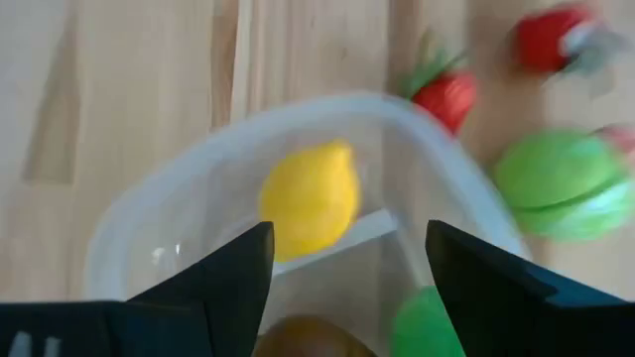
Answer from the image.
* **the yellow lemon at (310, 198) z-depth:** 129 millimetres.
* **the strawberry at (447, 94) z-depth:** 149 millimetres.
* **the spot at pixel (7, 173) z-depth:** 188 millimetres.
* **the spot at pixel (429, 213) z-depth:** 170 millimetres.
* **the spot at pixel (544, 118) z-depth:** 170 millimetres.
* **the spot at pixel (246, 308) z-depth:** 78 millimetres.
